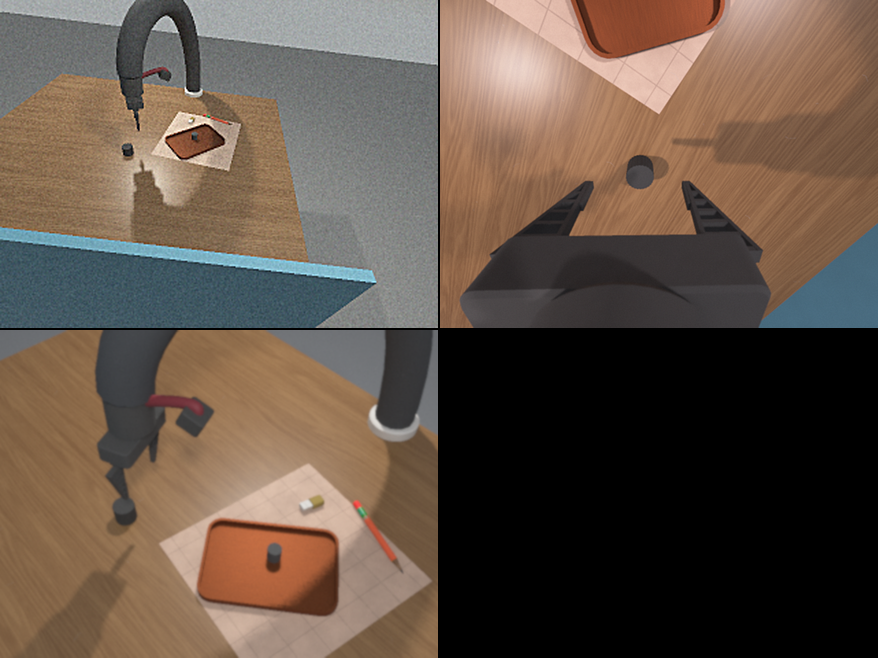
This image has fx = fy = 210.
Q: Say which is more distant from the camera: the spot at pixel [530, 302] or the spot at pixel [446, 146].
A: spot at pixel [446, 146]
Q: Say which is more distant from the camera: the cap at [640, 172] or the spot at pixel [492, 212].
A: spot at pixel [492, 212]
Q: What's the camera's distance to the spot at pixel [588, 169], in centimeters?
A: 29.3
Q: In the actual world, the cap at [640, 172] is how far from the spot at pixel [530, 302], in centimeters?
A: 20.1
Q: What distance is there between the spot at pixel [510, 137] and the spot at pixel [588, 169], in centimeters?
A: 10.2
Q: What's the z-distance of the spot at pixel [774, 113] from the camera, in centimeters?
A: 27.3
Q: Give the depth of the spot at pixel [510, 137] relative to the camera. In centimeters, please.
A: 26.6
Q: is the spot at pixel [564, 119] closer than 17cm to the camera
A: No.
